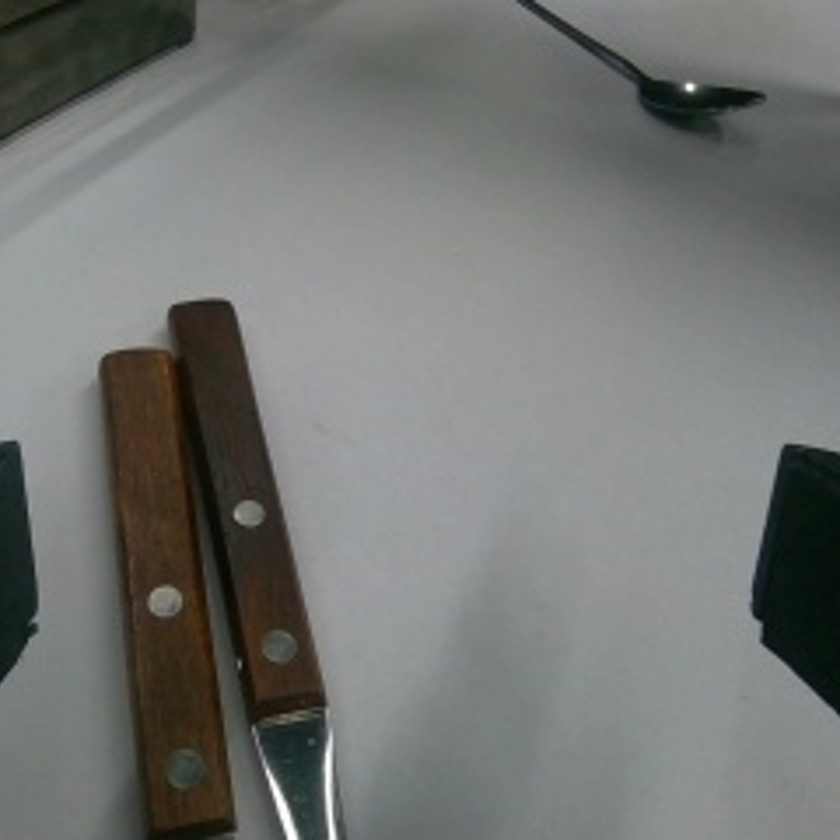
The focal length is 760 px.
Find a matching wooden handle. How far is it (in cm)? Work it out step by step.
Location: (169, 638)
Edges: (129, 597), (205, 588)
Size in the image = √((205 - 129)² + (597 - 588)²) = 77 px
Physical size ≈ 1.3 cm
Distance from the camera = focal length · physical size / size in the image = 760 · 1.3 / 77 = 12.8 cm
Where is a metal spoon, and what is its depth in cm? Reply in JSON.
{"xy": [684, 99], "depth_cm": 29.3}
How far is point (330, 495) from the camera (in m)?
0.160
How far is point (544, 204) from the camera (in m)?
0.245
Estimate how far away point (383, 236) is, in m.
0.222
